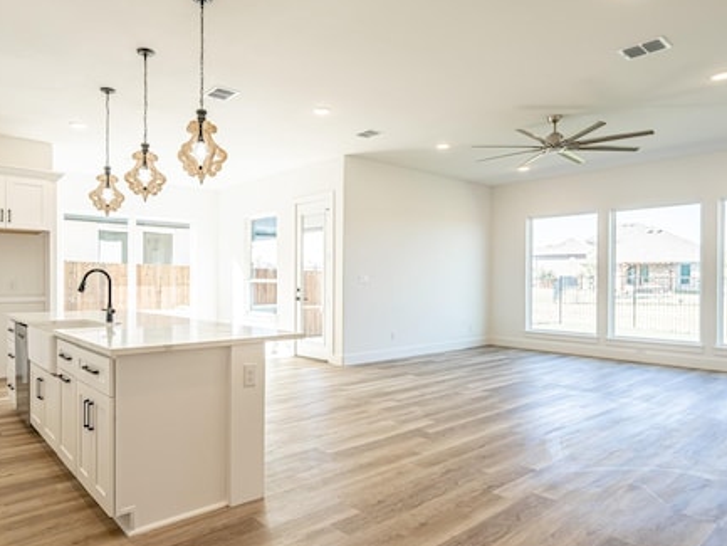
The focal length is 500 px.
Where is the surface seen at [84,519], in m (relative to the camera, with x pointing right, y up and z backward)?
(-1.39, -1.23, -2.35)

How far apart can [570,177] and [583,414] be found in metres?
4.89

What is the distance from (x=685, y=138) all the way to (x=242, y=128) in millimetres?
5271

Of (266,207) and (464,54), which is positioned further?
(266,207)

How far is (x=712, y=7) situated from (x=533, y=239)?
588 cm

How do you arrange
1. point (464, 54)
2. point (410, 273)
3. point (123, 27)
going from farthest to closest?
point (410, 273)
point (464, 54)
point (123, 27)

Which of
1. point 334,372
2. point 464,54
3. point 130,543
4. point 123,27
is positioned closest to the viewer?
point 130,543

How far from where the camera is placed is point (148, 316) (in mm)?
3990

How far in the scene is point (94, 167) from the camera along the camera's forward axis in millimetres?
7179

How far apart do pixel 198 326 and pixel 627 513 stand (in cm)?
262

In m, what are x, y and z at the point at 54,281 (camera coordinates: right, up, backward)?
(-3.65, -0.10, -5.59)

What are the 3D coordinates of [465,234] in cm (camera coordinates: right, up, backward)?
(173, 66, -890)

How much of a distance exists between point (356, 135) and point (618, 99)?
8.58 ft

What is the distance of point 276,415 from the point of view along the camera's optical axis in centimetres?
432

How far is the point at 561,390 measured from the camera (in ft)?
18.5

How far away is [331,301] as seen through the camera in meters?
7.05

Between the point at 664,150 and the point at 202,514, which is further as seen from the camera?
the point at 664,150

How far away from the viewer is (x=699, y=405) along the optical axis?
16.8ft

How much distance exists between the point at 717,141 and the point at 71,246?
911 cm

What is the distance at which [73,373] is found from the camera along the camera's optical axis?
8.76ft

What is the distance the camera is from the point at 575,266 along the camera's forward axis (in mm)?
8606

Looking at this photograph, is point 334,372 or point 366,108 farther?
point 334,372

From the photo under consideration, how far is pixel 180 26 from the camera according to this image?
3213 millimetres
